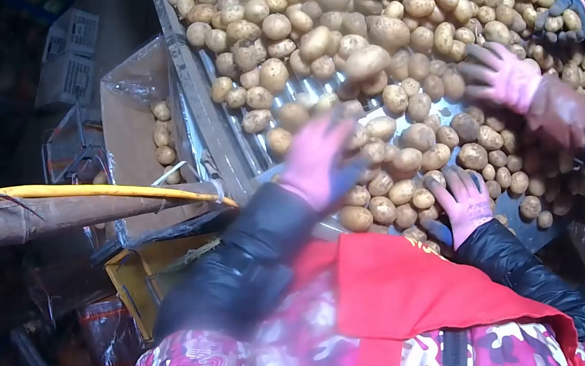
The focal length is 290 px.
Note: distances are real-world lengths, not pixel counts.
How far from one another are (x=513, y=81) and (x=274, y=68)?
41.3cm

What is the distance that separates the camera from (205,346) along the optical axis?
22.8 cm

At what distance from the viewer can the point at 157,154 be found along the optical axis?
762 millimetres

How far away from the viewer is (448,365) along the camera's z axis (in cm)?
13.3

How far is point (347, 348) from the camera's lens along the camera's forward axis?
0.16 m

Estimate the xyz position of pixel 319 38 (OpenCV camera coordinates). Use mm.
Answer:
(40, -241, 433)

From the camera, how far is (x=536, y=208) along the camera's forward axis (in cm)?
40.6

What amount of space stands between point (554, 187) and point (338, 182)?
1.573ft

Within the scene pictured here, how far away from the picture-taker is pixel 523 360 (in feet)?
0.36

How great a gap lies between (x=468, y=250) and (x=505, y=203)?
0.563ft

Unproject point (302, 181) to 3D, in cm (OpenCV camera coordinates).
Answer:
(1.3, -0.2, 39.0)

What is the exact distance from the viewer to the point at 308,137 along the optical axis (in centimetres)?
40.3

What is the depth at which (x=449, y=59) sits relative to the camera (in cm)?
42.6

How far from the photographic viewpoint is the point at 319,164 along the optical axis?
38.3cm

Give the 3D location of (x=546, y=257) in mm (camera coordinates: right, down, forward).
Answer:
(704, 231, 544)
